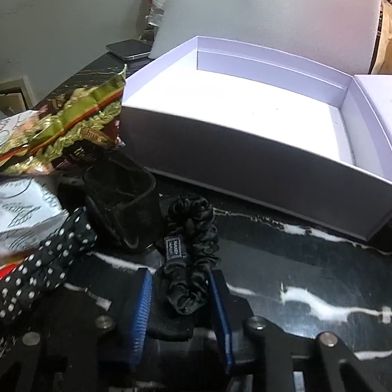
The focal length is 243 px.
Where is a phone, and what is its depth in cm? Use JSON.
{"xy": [128, 49], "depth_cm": 39.4}
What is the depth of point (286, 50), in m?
0.26
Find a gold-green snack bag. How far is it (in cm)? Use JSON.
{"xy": [60, 132], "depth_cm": 11.6}
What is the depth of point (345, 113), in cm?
24.3
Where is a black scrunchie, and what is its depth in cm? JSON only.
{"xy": [191, 254], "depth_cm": 13.1}
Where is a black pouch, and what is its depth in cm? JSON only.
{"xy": [120, 198], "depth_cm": 12.8}
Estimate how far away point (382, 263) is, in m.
0.14
